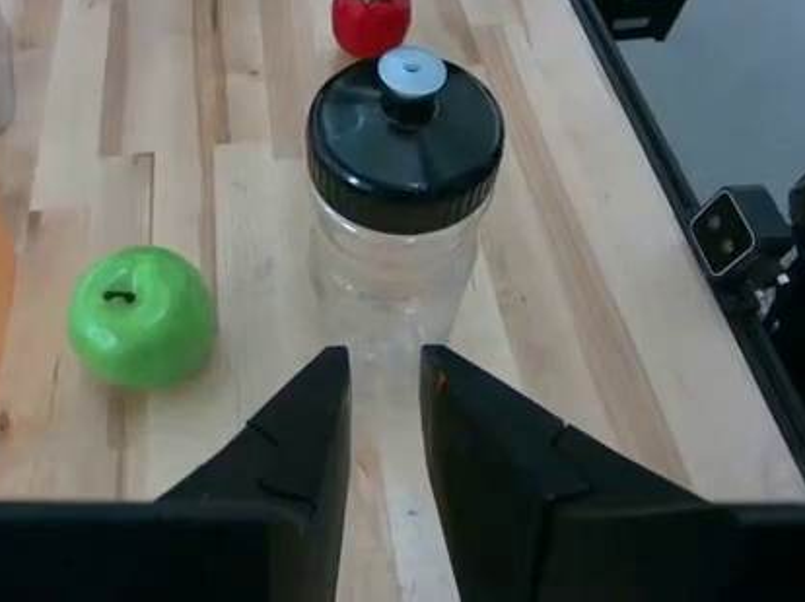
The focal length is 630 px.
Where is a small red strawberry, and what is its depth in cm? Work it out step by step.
Pixel: (370, 14)
Edges: (331, 15), (412, 5)
Size in the image = √((412 − 331)² + (15 − 5)²) = 82 px
Actual size ≈ 6.3 cm
Depth = focal length × actual size ÷ size in the image = 630 × 6.3 ÷ 82 = 48.4 cm
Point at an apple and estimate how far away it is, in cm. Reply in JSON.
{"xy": [140, 315], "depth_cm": 32.5}
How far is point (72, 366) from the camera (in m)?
0.383
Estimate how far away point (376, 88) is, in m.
0.207
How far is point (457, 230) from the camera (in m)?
0.221
